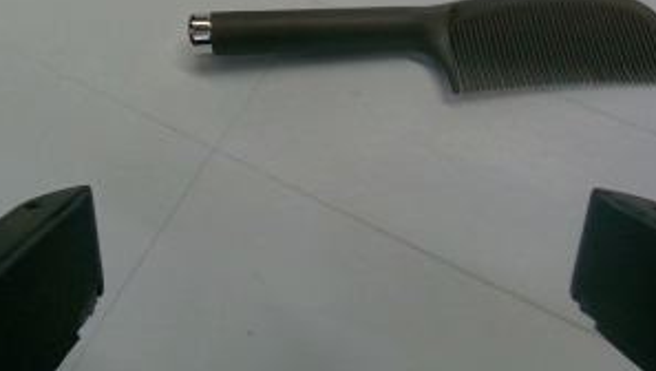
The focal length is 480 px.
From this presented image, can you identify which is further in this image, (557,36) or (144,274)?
(557,36)

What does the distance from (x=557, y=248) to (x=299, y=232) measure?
0.329 ft

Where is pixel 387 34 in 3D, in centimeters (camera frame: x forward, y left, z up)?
(21.4, -2.6, 6.7)

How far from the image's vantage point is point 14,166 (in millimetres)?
197

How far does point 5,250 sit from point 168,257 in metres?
0.124

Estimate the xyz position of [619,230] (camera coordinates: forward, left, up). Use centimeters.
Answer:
(8.6, -5.0, -0.8)

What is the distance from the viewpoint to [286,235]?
7.52 inches

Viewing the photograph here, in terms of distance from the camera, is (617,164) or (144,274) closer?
(144,274)

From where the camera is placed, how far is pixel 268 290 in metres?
0.183

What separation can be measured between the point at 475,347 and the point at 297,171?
9.5cm

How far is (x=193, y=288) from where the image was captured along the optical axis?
182mm

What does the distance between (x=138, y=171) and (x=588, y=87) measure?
20.1 centimetres

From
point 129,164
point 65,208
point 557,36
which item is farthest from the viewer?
point 557,36

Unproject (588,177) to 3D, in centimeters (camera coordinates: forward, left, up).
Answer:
(20.5, -10.6, 0.3)

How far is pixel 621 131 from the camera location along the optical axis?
0.702 ft

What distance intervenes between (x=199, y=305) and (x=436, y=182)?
10.6 centimetres

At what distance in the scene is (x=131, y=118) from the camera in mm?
208

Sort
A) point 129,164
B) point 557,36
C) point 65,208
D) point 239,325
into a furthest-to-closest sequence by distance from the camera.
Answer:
point 557,36 > point 129,164 > point 239,325 > point 65,208

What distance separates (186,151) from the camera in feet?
0.667

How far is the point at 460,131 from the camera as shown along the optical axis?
8.31 inches

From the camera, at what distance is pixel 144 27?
22.7 centimetres

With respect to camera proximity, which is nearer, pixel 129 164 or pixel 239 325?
pixel 239 325
